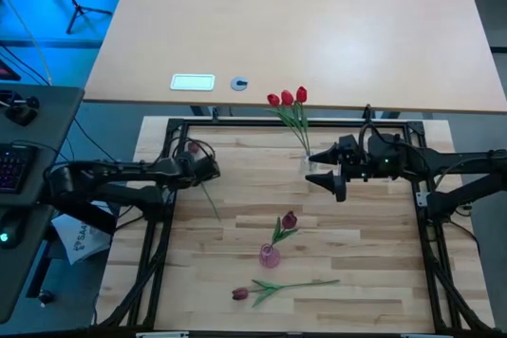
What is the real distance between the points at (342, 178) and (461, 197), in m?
0.400
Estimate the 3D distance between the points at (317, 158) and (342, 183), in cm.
13.8
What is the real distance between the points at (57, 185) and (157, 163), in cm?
22.5
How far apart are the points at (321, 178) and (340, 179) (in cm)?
5.8
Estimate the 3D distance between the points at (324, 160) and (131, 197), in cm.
54.5
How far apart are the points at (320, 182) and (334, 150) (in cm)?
9.4
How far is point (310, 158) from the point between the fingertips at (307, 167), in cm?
3.3
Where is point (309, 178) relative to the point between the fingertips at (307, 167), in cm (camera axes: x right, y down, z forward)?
0.3, 2.8, -2.8
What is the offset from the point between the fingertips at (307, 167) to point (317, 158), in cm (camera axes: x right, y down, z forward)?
2.8, -2.4, 1.7
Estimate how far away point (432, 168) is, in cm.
65.8
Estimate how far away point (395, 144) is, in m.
0.615
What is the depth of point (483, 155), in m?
0.660
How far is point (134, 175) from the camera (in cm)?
76.3
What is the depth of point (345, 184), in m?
0.658
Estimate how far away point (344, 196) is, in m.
0.667
